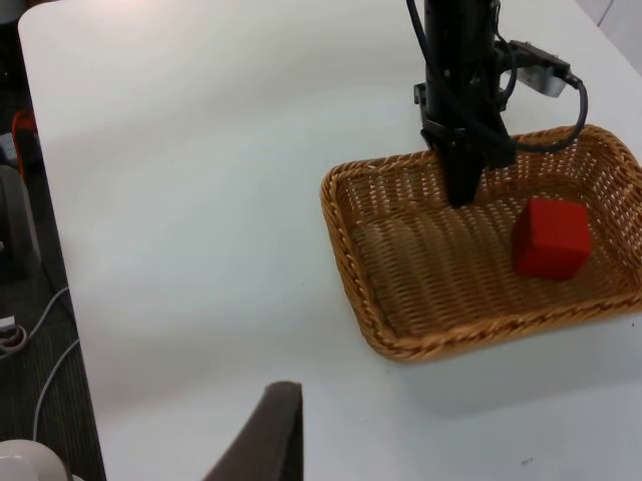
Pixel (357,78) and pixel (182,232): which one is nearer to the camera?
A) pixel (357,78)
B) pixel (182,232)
B)
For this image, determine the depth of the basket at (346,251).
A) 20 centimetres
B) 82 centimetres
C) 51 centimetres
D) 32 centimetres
C)
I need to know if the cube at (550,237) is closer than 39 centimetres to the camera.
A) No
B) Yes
A)
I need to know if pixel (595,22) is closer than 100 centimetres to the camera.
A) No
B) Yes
B)
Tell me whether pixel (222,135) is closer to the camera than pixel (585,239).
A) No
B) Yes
A)
